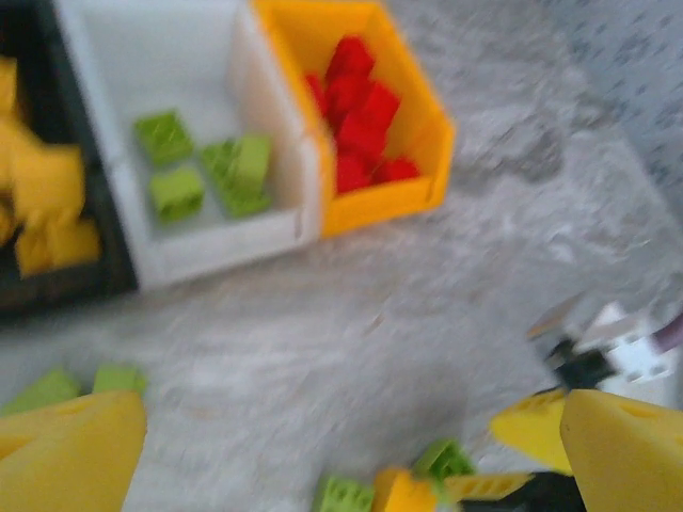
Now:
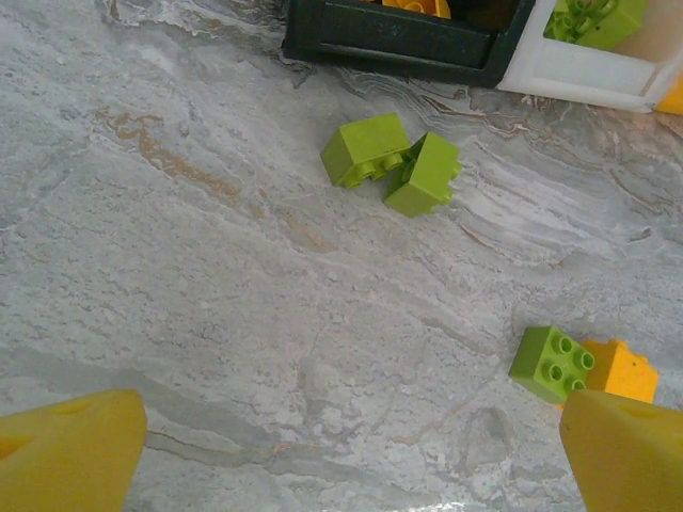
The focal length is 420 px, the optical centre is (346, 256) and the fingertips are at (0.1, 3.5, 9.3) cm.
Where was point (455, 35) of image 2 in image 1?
[70, 276]
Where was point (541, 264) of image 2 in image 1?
[278, 402]
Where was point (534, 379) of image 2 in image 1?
out of view
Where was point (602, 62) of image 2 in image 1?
[232, 233]
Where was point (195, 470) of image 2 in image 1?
out of view
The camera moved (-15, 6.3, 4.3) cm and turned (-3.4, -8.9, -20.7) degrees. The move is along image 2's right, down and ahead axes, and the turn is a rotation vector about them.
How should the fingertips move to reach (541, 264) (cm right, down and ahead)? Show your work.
In image 1: (278, 402)
Lens distortion: small
With the camera's turn undone = (278, 402) rotated by (3.4, 8.9, 20.7) degrees = (302, 352)
Disparity in x = 302 − 541 = -239 px
Pixels from centre = 302 − 346 = -44 px
Depth = (focal length × move right − pixels from centre × move ahead) ÷ disparity = (420 × (-15) − (-44) × 4.3) ÷ (-239) = (-6300 − (-189.2)) ÷ (-239) = -6110.8 ÷ (-239) = 25.6 cm
Right of the camera = (x − centre x) × depth ÷ focal length = (541 − 346) × 25.6 ÷ 420 = 11.9 cm
Down from the camera = (y − centre y) × depth ÷ focal length = (264 − 256) × 25.6 ÷ 420 = 0.5 cm
From the fingertips = (right, down, depth) − fingertips = (11.9, 0.5, 25.6) − (0.1, 3.5, 9.3) = (11.8, -3.0, 16.3) cm
Would closing now pinch that exact spot? no
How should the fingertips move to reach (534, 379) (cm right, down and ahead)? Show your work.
In image 1: out of view, so can't triangulate
Depth by eye ≈ 21.2 cm
Right of the camera = (x − centre x) × depth ÷ focal length = (534 − 346) × 21.2 ÷ 420 = 9.5 cm
Down from the camera = (y − centre y) × depth ÷ focal length = (379 − 256) × 21.2 ÷ 420 = 6.2 cm
From the fingertips = (right, down, depth) − fingertips = (9.5, 6.2, 21.2) − (0.1, 3.5, 9.3) = (9.4, 2.7, 11.9) cm
Would closing now pinch that exact spot? no
